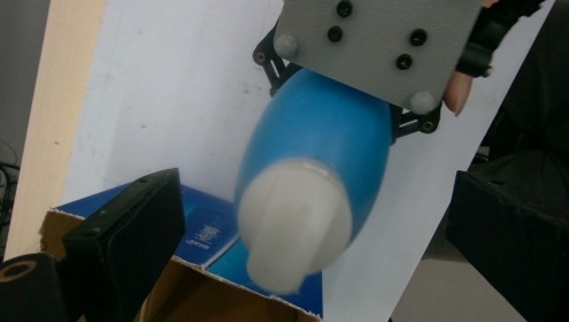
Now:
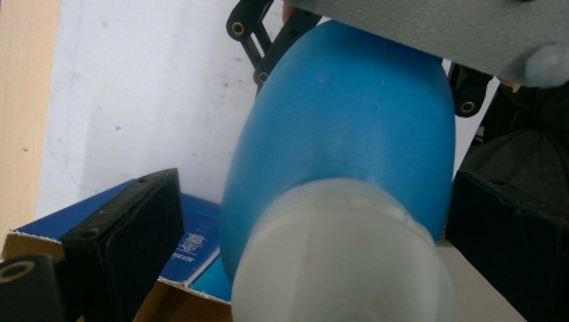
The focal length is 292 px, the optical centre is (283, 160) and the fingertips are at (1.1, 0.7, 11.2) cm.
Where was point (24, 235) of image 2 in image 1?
[62, 213]
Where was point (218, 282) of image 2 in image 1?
[231, 268]
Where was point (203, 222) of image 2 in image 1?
[217, 217]
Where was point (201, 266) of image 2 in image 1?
[216, 253]
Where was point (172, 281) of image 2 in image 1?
[190, 263]
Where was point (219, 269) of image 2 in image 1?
[232, 257]
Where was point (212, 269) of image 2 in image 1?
[226, 257]
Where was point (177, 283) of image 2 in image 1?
[195, 265]
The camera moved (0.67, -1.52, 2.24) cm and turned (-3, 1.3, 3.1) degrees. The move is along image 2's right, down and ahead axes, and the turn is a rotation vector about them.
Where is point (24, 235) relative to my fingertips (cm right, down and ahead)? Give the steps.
Match in image 1: (62, 213)
Lens distortion: small
With the camera's turn undone = (62, 213) rotated by (3, -1.3, -3.1) degrees = (56, 210)
Disparity in x = 56 − 24 = 32 px
Pixels from centre = 56 − 283 = -227 px
Depth = (focal length × move right − pixels from centre × move ahead) ÷ disparity = (292 × 0.67 − (-227) × 2.24) ÷ 32 = (195.64 − (-508.48)) ÷ 32 = 704.12 ÷ 32 = 22.0 cm
Right of the camera ≈ -19.7 cm
Down from the camera ≈ 5.7 cm
From the fingertips = (right, down, depth) − fingertips = (-19.7, 5.7, 22.0) − (1.1, 0.7, 11.2) = (-20.8, 5.0, 10.8) cm
Between the fingers? no
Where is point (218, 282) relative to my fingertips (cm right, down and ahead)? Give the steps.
Match in image 1: (231, 268)
Lens distortion: small
With the camera's turn undone = (231, 268) rotated by (3, -1.3, -3.1) degrees = (231, 254)
Disparity in y = 254 − 282 = -28 px
Pixels from centre = 254 − 160 = 94 px
Depth = (focal length × move down − pixels from centre × move ahead) ÷ disparity = (292 × (-1.52) − 94 × 2.24) ÷ (-28) = (-443.84 − 210.56) ÷ (-28) = -654.4 ÷ (-28) = 23.4 cm
Right of the camera = (x − centre x) × depth ÷ focal length = (218 − 283) × 23.4 ÷ 292 = -5.2 cm
Down from the camera = (y − centre y) × depth ÷ focal length = (282 − 160) × 23.4 ÷ 292 = 9.8 cm
From the fingertips = (right, down, depth) − fingertips = (-5.2, 9.8, 23.4) − (1.1, 0.7, 11.2) = (-6.3, 9.1, 12.2) cm
Between the fingers? no
